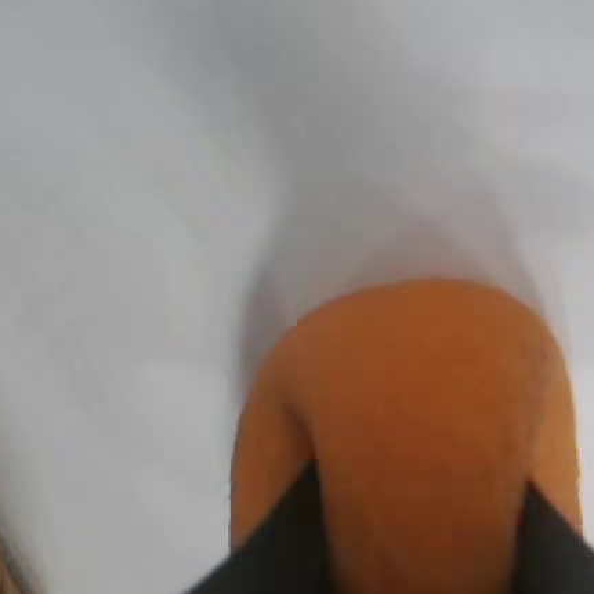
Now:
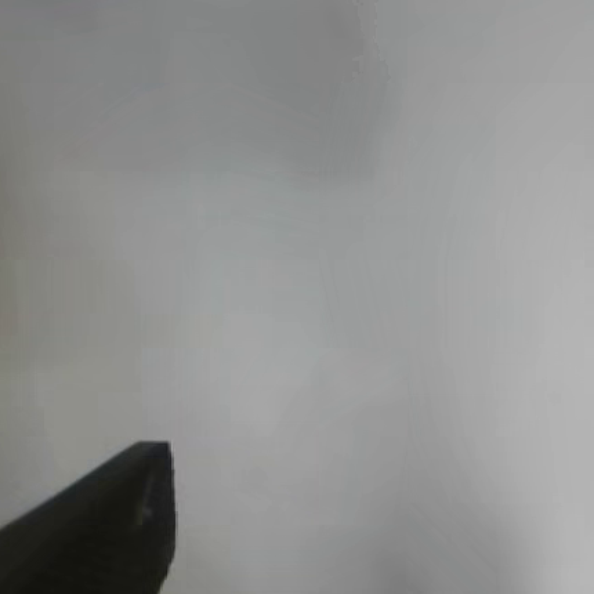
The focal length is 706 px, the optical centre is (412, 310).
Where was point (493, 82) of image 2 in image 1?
out of view
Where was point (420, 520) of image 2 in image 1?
out of view
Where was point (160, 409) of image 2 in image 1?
out of view
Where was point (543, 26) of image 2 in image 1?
out of view
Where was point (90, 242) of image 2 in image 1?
[201, 557]
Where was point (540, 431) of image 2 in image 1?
out of view
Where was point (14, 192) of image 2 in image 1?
[86, 490]
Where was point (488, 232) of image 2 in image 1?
out of view
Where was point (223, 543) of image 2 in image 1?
out of view
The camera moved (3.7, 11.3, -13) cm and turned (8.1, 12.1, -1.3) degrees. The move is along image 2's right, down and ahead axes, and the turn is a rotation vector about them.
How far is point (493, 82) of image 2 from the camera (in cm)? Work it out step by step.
In image 1: out of view, so can't triangulate
Depth ≈ 27.1 cm
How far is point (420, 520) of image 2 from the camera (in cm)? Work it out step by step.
In image 1: out of view, so can't triangulate
Depth ≈ 31.8 cm
